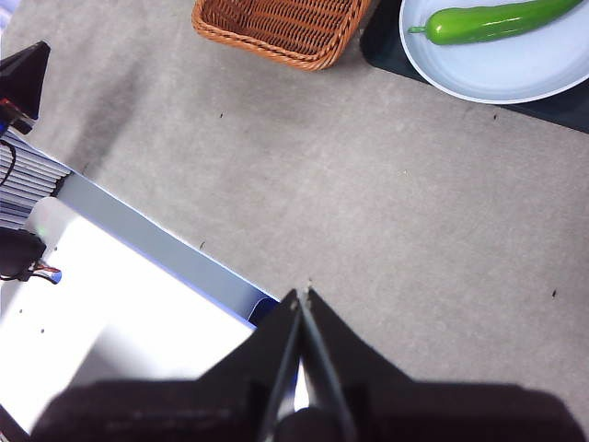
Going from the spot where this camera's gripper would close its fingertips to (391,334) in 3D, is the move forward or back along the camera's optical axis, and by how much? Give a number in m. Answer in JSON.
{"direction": "forward", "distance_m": 0.255}

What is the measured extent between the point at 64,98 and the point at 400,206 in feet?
1.690

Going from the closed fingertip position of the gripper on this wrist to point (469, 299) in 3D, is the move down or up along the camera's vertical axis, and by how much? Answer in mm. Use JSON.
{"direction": "down", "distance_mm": 40}

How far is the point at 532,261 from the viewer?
35.1 cm

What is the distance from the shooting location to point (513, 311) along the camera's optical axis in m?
0.348

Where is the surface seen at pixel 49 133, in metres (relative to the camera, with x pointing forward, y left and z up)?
(0.604, 0.366, 0.124)

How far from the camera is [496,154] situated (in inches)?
14.95

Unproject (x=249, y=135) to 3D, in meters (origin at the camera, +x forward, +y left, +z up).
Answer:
(0.480, 0.060, 0.097)

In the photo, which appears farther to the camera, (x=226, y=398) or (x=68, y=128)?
(x=68, y=128)

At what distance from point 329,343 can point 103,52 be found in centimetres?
64.3

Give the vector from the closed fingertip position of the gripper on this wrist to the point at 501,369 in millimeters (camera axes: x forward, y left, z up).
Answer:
(219, -162, -94)

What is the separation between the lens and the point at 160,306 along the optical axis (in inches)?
20.51

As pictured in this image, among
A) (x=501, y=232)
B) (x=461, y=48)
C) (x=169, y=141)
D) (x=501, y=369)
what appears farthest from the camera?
(x=169, y=141)

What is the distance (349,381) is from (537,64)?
0.401 m

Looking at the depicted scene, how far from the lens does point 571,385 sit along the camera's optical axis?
32.4 cm

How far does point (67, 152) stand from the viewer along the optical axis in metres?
0.581

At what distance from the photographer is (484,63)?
0.395m

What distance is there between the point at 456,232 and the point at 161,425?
1.184ft

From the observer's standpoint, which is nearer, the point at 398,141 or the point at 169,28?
the point at 398,141

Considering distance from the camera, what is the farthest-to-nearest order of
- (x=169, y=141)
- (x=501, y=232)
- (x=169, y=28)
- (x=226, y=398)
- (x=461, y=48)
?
1. (x=169, y=28)
2. (x=169, y=141)
3. (x=461, y=48)
4. (x=501, y=232)
5. (x=226, y=398)

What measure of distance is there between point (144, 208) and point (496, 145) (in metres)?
0.398

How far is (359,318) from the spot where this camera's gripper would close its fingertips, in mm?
281

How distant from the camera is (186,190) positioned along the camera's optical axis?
0.496m

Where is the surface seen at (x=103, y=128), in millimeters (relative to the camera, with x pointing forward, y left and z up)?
(567, 270, 124)

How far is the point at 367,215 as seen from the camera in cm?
41.0

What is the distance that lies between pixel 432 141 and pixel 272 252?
19.6 centimetres

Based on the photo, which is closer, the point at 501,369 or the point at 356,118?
the point at 501,369
